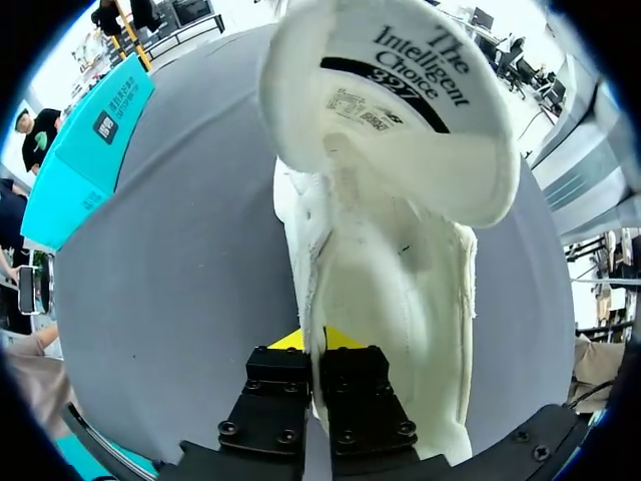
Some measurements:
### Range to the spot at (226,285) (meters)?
0.166 m.

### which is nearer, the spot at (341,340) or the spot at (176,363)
The spot at (341,340).

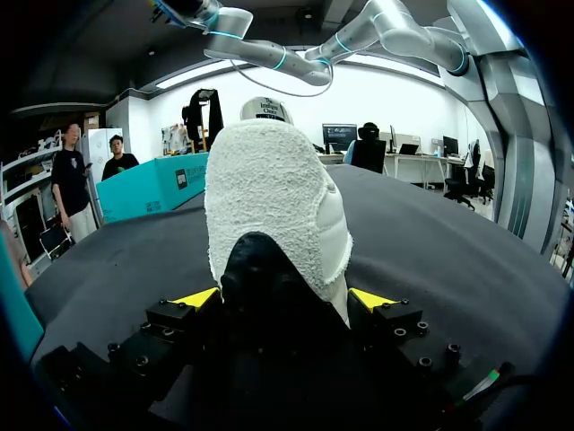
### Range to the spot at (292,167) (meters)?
0.074 m.

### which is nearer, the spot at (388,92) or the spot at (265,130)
The spot at (265,130).

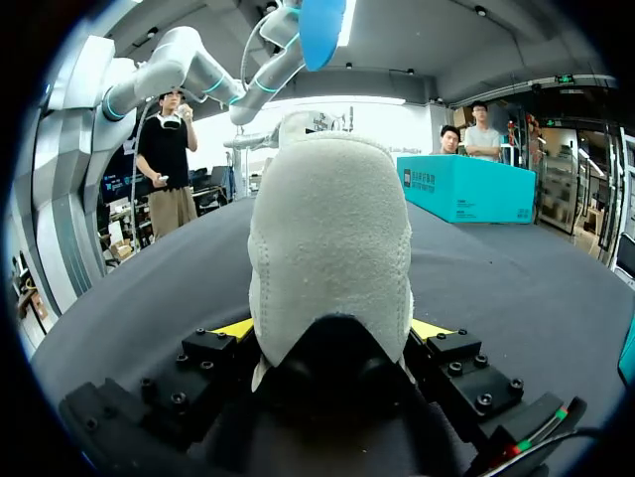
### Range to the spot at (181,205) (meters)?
1.225 m.

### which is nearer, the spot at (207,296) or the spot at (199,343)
The spot at (199,343).

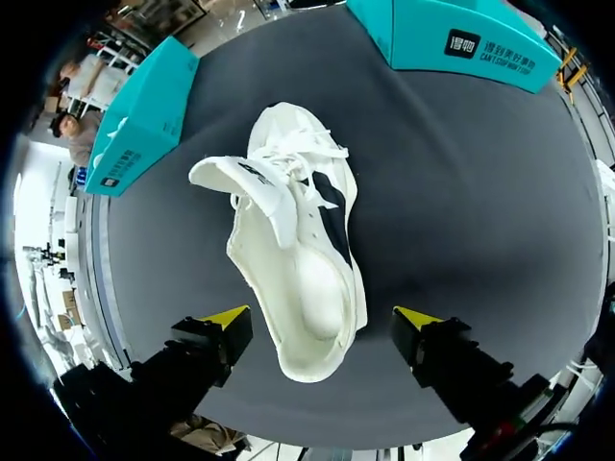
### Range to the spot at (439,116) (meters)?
0.203 m.

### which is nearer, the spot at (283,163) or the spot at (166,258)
The spot at (283,163).

